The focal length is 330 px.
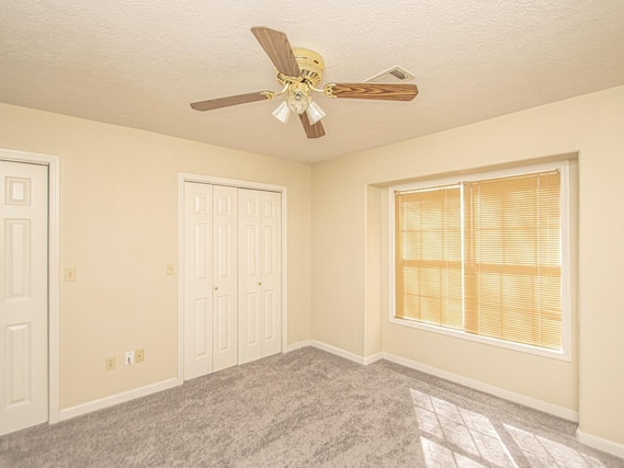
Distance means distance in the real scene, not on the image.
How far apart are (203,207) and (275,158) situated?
115 centimetres

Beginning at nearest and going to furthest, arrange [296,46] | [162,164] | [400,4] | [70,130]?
[400,4] < [296,46] < [70,130] < [162,164]

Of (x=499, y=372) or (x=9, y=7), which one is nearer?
(x=9, y=7)

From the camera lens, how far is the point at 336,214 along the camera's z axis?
4197 millimetres

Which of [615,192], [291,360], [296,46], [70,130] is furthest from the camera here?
[291,360]

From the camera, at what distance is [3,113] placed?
2.48 m

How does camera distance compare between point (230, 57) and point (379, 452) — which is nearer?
point (230, 57)

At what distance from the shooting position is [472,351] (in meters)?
3.17

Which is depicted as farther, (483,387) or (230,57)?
(483,387)

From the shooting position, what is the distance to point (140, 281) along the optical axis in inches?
122

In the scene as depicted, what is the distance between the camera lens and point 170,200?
3.30 m

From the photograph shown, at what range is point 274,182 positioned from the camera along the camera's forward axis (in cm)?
414

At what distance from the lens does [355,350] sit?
3908mm

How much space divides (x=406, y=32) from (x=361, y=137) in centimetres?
168

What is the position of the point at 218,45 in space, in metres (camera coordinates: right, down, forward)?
(-0.49, -1.00, 1.73)

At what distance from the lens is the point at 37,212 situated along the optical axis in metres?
2.66

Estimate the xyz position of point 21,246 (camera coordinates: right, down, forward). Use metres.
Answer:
(-2.29, 0.10, 2.60)

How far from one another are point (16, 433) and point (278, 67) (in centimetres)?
325

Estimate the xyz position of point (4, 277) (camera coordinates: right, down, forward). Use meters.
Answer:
(-2.36, 0.34, 2.54)

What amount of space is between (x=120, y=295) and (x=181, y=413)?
117 centimetres

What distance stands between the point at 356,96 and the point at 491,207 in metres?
2.08

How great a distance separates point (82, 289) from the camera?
9.16 feet

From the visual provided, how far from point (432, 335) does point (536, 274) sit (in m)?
1.20
